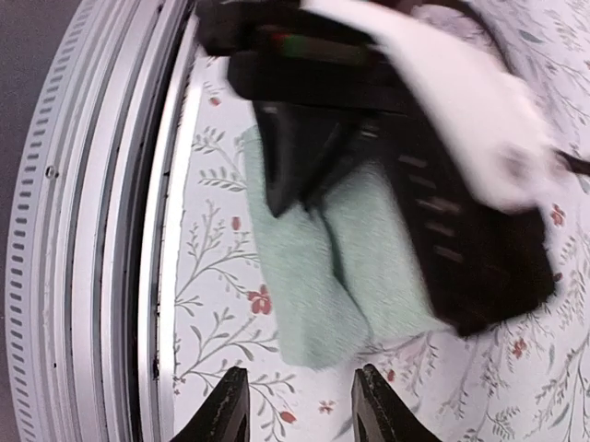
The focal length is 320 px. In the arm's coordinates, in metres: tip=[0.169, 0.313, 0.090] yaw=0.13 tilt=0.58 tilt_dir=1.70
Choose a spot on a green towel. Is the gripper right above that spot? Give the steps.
Green towel: pixel (341, 271)
Where the gripper would land: (299, 340)
Gap right in the image ≈ 0.024 m
Gap up in the image ≈ 0.033 m
Image right, in the arm's axes = (cos(yaw), sin(yaw)) = (cos(0.13), sin(0.13)) = (0.992, 0.130)
Image up, in the arm's axes = (-sin(yaw), cos(yaw)) = (-0.130, 0.992)
Move = gap right × image right + gap up × image up = 0.024 × (0.992, 0.130) + 0.033 × (-0.130, 0.992) = (0.020, 0.036) m
Target = tip + move = (0.169, 0.313) + (0.020, 0.036) = (0.189, 0.349) m
Length of the move = √(0.020² + 0.036²) = 0.041 m
Lined up (within 0.02 m)? 0.041 ≥ 0.02, so no
